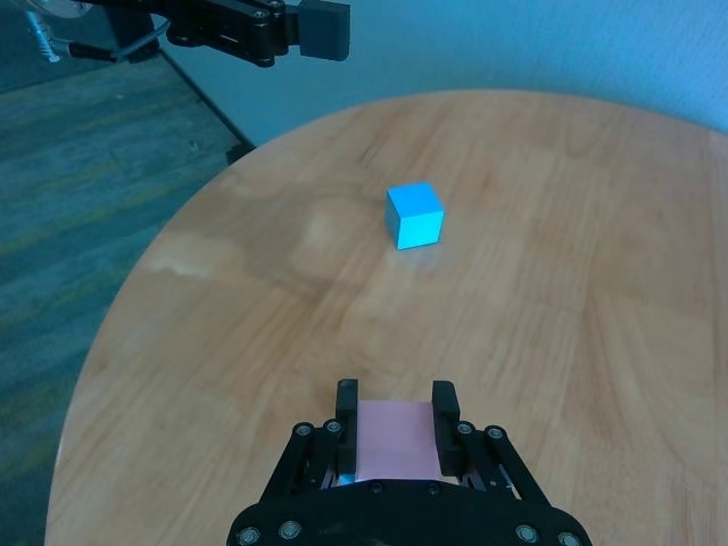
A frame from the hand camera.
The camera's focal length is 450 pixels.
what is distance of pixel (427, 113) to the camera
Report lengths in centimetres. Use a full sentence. In camera coordinates, pixel (427, 113) has a depth of 42.3 cm.
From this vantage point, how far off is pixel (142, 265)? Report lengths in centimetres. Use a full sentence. Looking through the camera, pixel (142, 265) is about 29.7 cm away.
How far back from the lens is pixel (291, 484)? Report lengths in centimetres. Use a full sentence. The range from the camera to pixel (291, 484) is 12.1 cm.
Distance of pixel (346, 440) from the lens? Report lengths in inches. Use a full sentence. From the viewpoint of this photo, pixel (346, 440) is 5.8 in away.
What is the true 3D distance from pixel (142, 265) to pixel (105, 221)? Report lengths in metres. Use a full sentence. A straight line from pixel (142, 265) to pixel (105, 221) would be 1.244 m long.
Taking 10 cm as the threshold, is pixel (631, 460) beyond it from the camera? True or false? true
